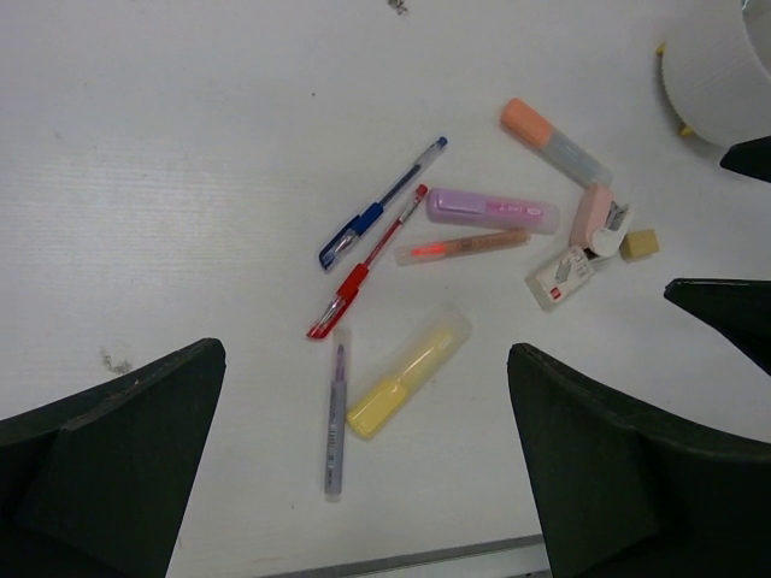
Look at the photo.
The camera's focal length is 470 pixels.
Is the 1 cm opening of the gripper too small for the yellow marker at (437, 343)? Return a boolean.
True
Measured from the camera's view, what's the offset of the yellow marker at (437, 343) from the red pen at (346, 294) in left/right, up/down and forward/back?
6.8 cm to the right, 3.7 cm down and 1.6 cm forward.
